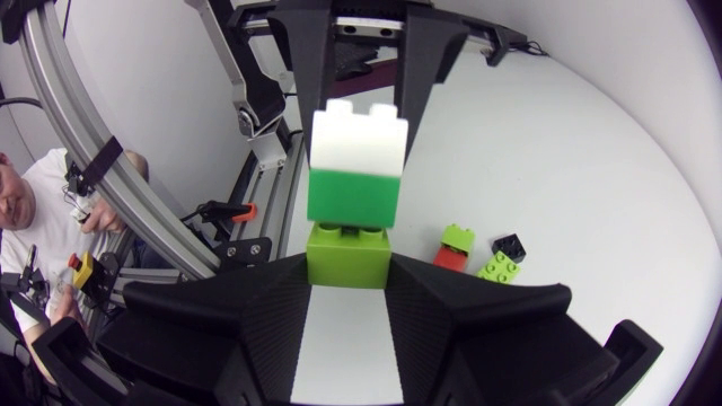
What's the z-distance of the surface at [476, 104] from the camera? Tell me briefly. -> Roughly 50.5 cm.
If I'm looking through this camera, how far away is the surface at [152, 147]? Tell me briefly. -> Roughly 105.0 cm.
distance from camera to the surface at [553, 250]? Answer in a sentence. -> The camera is 24.0 cm from the surface at [553, 250].
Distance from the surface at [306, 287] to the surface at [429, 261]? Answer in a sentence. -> My estimate is 22.1 cm.
